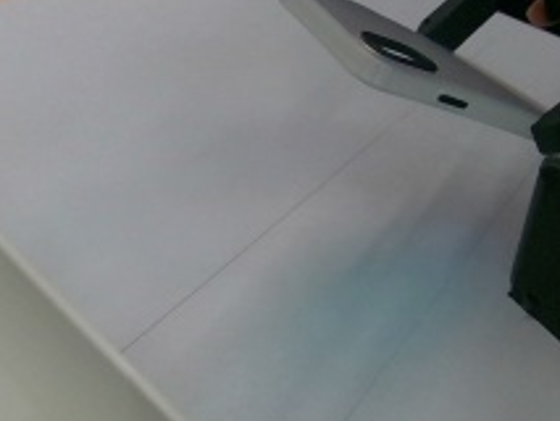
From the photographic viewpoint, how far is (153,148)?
35.0 cm

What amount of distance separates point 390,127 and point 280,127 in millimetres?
84

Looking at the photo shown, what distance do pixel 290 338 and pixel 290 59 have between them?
0.851ft

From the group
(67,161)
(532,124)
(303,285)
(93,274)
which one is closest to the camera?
(532,124)

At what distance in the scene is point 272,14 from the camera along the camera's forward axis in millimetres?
508

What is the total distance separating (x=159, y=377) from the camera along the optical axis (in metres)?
0.244

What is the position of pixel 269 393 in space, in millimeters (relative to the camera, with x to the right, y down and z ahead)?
(-5, 81, 253)

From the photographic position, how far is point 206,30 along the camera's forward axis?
465mm

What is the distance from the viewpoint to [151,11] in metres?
0.469

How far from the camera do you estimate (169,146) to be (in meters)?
0.354

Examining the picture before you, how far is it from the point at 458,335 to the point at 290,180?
13.0 cm

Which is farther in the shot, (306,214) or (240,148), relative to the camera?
(240,148)

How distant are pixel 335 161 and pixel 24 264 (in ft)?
0.833

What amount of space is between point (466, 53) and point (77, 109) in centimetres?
34.6

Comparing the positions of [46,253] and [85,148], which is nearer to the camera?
[46,253]

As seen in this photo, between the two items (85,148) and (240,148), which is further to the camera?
(240,148)

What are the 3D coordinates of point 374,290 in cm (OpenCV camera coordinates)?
(4.9, 4.3, 31.2)

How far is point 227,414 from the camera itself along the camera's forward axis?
241 mm

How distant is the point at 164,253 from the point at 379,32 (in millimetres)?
149

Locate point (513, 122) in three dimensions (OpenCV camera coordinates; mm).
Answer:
(89, -34, 238)

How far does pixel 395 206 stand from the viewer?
0.364 m

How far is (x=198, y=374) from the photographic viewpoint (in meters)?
0.250

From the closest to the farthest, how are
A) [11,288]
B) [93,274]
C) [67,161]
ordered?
[11,288]
[93,274]
[67,161]
